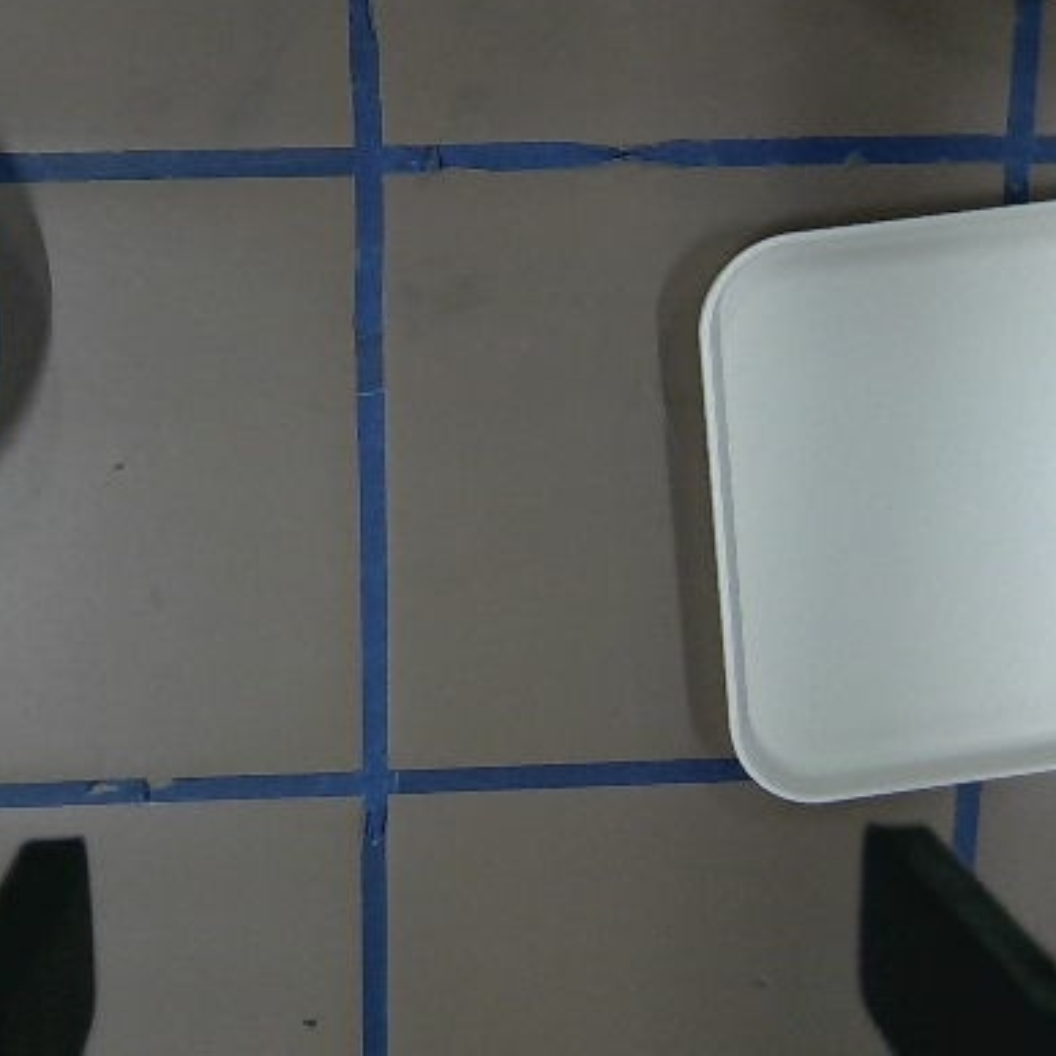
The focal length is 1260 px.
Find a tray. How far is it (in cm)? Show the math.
Location: (978, 413)
Opposite edges: (966, 215), (1011, 773)
Size in pixels = √((1011 − 966)² + (773 − 215)²) = 560 px
True size ≈ 22.2 cm
Depth = focal length × true size ÷ size in pixels = 1260 × 22.2 ÷ 560 = 50.0 cm
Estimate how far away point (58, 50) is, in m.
0.440
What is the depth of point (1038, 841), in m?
0.511
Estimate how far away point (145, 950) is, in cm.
50.2
